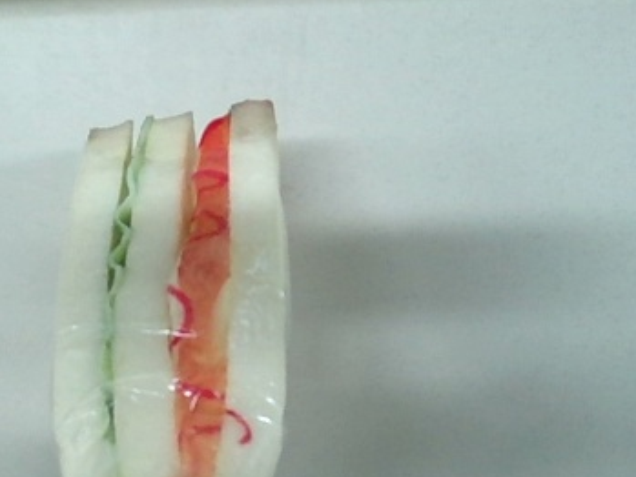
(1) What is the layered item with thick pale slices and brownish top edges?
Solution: It is a sandwich.
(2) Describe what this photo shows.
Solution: A sandwich stands out on the left side of the view, with three slices of white bread, a green layer and a red-orange layer, and shiny clear wrapping around its lower part. Behind it is a plain, pale grey surface with a soft shadow to the right. Nothing else is clearly visible.
(3) If I'm looking through this camera, how far away is the point at pixel 511,212?
Solution: Along the camera's viewing axis, the point at pixel 511,212 is 248 mm out.
(4) Give me the range from the camera to the surface at 86,241.
Solution: The surface at 86,241 sits 133 mm from the camera.
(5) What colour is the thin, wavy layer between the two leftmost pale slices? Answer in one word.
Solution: Green
